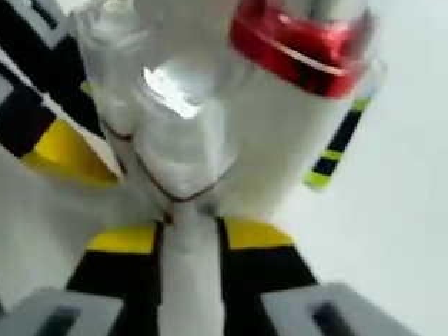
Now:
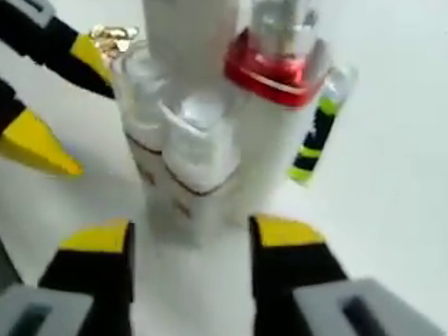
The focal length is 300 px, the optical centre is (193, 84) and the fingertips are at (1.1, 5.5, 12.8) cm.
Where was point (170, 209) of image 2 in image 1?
[150, 212]
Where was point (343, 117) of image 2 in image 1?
[368, 116]
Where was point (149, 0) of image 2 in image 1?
out of view
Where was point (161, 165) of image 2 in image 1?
[133, 155]
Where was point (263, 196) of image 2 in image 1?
[269, 204]
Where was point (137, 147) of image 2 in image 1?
[113, 130]
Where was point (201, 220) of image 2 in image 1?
[185, 233]
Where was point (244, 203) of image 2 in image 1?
[244, 212]
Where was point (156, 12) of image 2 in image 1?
out of view
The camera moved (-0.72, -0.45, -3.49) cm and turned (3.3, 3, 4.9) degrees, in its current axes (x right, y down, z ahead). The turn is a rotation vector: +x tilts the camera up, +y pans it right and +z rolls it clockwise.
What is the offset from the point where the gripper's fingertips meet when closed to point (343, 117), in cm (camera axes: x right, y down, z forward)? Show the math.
Same point in image 1: (368, 116)
Lens distortion: too large to triangulate
Depth ≈ 24.9 cm
Right of the camera ≈ 13.7 cm
Down from the camera ≈ 3.1 cm
Offset = (right, down, depth) − fingertips = (13.7, 3.1, 24.9) − (1.1, 5.5, 12.8) = (12.6, -2.4, 12.1) cm
Between the fingers? no
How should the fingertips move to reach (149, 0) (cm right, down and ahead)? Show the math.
Same point in image 1: out of view, so can't triangulate
Depth ≈ 13.5 cm
Right of the camera ≈ -2.1 cm
Down from the camera ≈ -3.9 cm
Offset = (right, down, depth) − fingertips = (-2.1, -3.9, 13.5) − (1.1, 5.5, 12.8) = (-3.2, -9.4, 0.7) cm
Between the fingers? no
